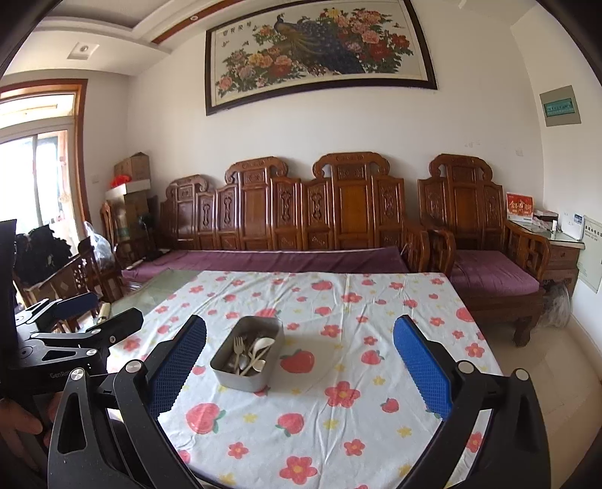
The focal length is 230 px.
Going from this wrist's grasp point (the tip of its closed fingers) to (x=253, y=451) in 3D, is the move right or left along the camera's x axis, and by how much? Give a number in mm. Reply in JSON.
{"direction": "left", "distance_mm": 80}

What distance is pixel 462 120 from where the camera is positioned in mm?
1127

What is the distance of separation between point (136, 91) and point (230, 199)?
1988 millimetres

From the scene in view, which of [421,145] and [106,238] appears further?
[106,238]

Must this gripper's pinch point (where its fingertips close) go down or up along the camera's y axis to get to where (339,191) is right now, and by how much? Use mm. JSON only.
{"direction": "up", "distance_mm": 452}

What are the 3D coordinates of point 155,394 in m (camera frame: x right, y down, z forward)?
(-0.055, 0.054, 0.064)

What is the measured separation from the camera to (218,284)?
36.24 inches

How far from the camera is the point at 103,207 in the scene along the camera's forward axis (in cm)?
152.2

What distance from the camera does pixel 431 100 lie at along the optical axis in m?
1.153

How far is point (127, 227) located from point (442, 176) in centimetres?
254.5

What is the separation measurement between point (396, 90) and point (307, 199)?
1.033 m

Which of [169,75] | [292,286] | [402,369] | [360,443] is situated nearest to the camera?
[360,443]

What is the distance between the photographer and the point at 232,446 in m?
0.286

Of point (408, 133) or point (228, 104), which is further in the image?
point (228, 104)

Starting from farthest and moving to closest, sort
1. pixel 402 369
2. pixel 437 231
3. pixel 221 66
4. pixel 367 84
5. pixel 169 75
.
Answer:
pixel 169 75
pixel 221 66
pixel 367 84
pixel 437 231
pixel 402 369

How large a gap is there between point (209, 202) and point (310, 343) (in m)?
1.580

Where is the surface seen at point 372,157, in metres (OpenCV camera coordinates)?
(0.478, -0.633, 1.376)

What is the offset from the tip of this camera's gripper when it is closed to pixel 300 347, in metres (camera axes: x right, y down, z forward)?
(0.001, 0.194, 0.412)

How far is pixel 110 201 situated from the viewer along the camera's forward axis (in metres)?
1.635

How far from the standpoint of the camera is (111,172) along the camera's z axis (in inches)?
69.96

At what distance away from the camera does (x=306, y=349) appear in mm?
533

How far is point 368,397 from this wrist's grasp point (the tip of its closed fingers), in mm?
369

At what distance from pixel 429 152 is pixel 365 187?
534mm

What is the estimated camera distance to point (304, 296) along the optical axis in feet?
2.538

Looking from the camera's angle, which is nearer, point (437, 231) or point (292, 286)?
point (292, 286)

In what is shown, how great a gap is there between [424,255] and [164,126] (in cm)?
238.0

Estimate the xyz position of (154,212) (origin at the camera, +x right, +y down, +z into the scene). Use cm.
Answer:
(-144.8, -41.6, 196.8)
